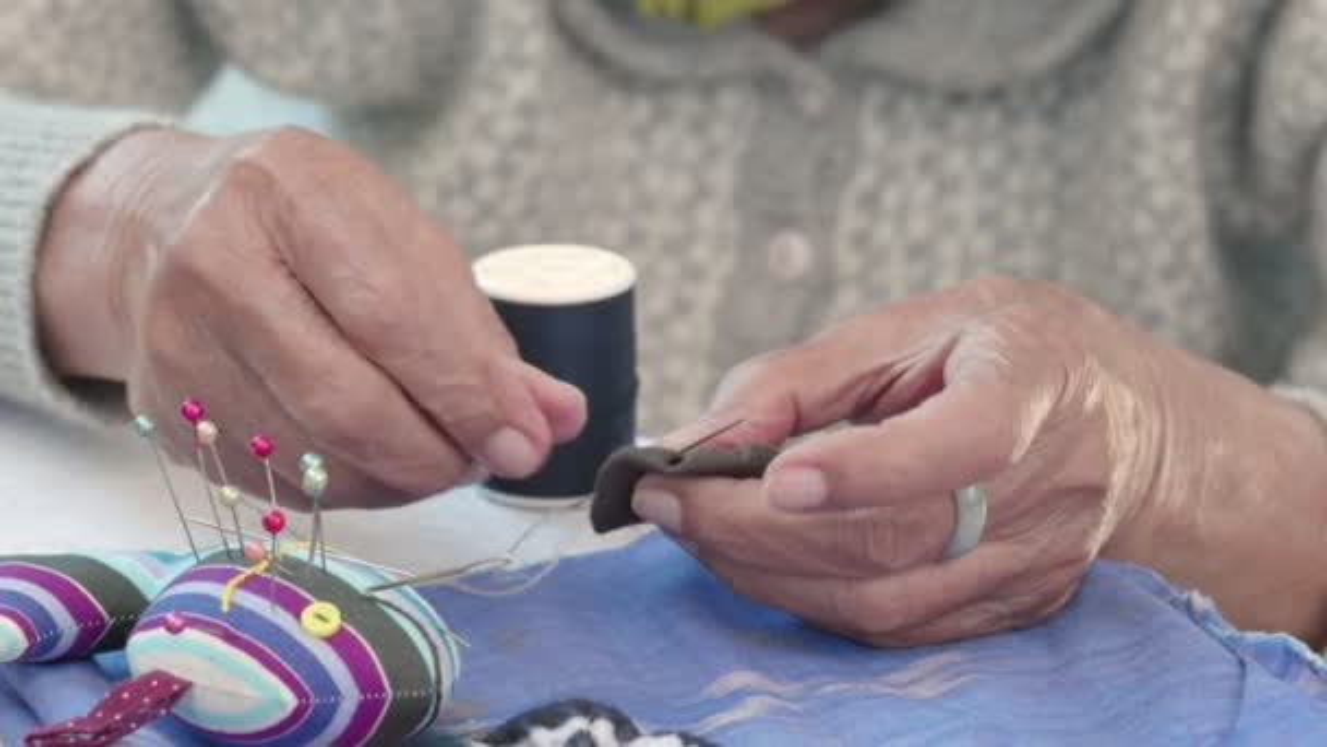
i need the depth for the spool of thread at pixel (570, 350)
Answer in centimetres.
59.2
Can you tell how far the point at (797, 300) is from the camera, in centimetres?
77.5
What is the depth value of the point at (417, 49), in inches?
29.8
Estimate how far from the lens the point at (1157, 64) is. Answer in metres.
0.713
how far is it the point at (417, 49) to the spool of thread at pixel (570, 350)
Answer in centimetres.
19.8
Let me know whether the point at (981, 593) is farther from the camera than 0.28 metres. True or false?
True.
